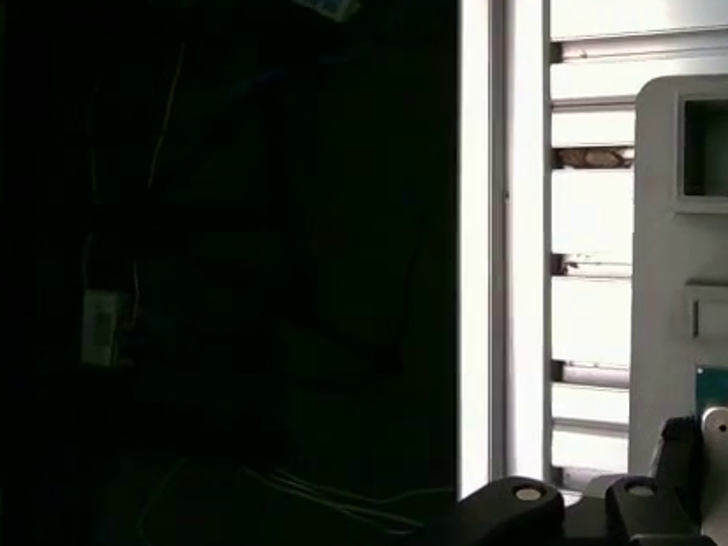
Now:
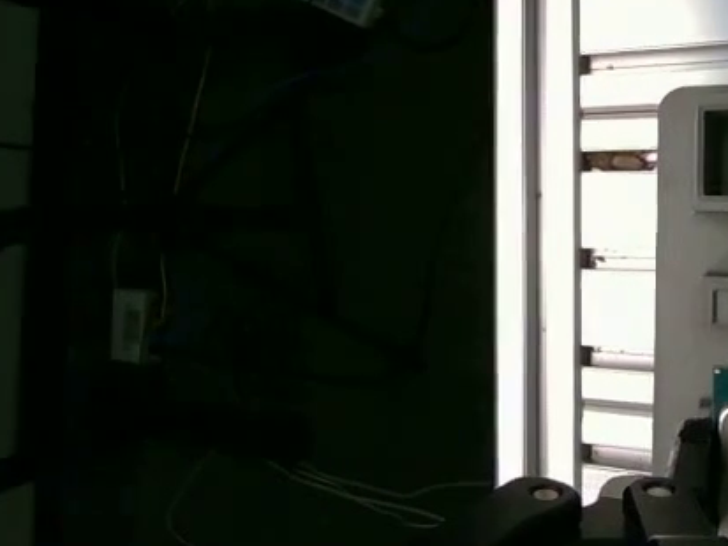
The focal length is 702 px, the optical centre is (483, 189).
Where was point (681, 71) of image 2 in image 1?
[661, 59]
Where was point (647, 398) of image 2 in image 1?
[622, 417]
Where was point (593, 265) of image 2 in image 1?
[564, 271]
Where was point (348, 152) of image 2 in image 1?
[324, 150]
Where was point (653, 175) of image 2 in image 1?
[629, 173]
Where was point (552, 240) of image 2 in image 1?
[521, 244]
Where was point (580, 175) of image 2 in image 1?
[551, 173]
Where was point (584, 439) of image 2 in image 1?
[554, 461]
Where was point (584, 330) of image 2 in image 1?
[555, 342]
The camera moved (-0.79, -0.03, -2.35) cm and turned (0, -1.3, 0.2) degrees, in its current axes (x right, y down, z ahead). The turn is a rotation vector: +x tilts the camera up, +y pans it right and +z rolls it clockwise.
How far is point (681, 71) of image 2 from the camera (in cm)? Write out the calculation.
Match in image 1: (661, 59)
Lens distortion: small
Without the rotation = (661, 59) rotated by (0, 1.3, -0.2) degrees = (678, 58)
Parallax in y = 58 − 71 = -13 px
Pixels from centre = 58 − 189 = -131 px
Depth = (focal length × move down − pixels from centre × move ahead) ÷ parallax = (702 × (-0.03) − (-131) × (-2.35)) ÷ (-13) = (-21.06 − 307.85) ÷ (-13) = -328.91 ÷ (-13) = 25.3 cm
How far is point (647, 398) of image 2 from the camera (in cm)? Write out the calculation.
Match in image 1: (622, 417)
Lens distortion: small
Without the rotation = (622, 417) rotated by (0, 1.3, -0.2) degrees = (639, 418)
Parallax in y = 418 − 398 = 20 px
Pixels from centre = 418 − 189 = 229 px
Depth = (focal length × move down − pixels from centre × move ahead) ÷ parallax = (702 × (-0.03) − 229 × (-2.35)) ÷ 20 = (-21.06 − (-538.15)) ÷ 20 = 517.09 ÷ 20 = 25.9 cm
